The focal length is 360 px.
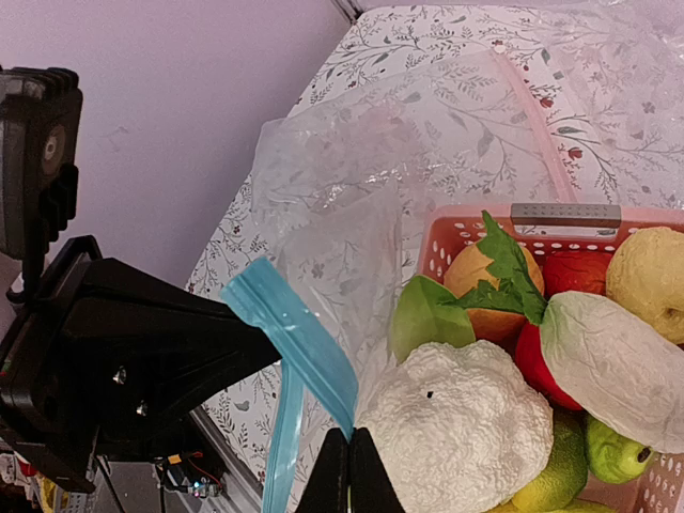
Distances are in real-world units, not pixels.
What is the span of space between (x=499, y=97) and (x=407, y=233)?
0.194m

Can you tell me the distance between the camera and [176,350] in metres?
0.112

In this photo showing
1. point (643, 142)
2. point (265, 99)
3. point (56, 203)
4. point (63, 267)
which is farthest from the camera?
point (265, 99)

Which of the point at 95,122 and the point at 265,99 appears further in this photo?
the point at 265,99

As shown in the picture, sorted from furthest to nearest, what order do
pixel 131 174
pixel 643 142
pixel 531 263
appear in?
1. pixel 131 174
2. pixel 643 142
3. pixel 531 263

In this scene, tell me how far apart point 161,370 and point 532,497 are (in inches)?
8.71

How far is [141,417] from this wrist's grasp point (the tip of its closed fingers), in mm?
85

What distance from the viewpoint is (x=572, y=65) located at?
32.5 cm

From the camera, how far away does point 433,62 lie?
0.439 m

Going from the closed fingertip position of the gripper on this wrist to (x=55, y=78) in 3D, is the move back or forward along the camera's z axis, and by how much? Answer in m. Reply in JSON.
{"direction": "back", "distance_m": 0.023}

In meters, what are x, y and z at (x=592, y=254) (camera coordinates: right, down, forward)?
(0.183, 0.000, 0.226)

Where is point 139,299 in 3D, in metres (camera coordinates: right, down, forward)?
(-0.074, 0.016, 0.117)

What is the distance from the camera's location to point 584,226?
213mm

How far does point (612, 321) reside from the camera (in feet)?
0.446

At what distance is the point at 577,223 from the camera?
21.2cm

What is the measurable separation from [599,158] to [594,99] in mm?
77

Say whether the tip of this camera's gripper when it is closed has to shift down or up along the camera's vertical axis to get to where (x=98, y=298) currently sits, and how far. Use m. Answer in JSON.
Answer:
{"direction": "up", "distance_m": 0.037}

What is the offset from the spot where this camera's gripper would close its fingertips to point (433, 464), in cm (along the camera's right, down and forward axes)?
(4.1, 4.8, 5.8)

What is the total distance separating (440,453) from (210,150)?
551 mm

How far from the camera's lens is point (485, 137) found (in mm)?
360

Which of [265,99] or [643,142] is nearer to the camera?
[643,142]

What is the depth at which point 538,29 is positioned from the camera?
364 millimetres

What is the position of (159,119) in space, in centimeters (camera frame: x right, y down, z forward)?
(-27.6, -20.3, 47.4)

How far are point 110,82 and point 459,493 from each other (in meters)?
0.581

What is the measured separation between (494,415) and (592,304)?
2.86 inches

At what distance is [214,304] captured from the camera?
0.129 metres

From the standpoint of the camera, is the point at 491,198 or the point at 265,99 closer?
the point at 491,198
